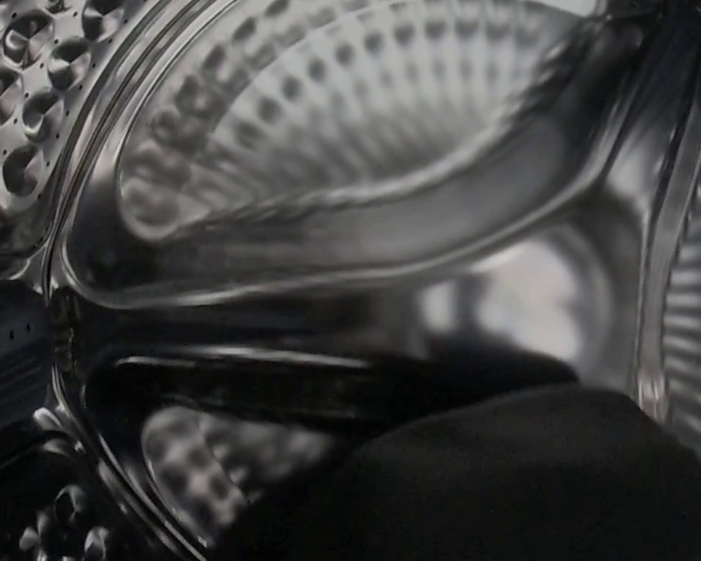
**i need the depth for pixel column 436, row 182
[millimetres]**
142 millimetres

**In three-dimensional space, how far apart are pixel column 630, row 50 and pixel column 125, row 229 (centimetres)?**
26 centimetres

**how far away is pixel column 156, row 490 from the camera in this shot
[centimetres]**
19 centimetres

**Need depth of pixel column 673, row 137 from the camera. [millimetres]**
136 millimetres

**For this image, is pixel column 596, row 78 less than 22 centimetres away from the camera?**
yes

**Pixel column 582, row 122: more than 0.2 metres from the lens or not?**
no

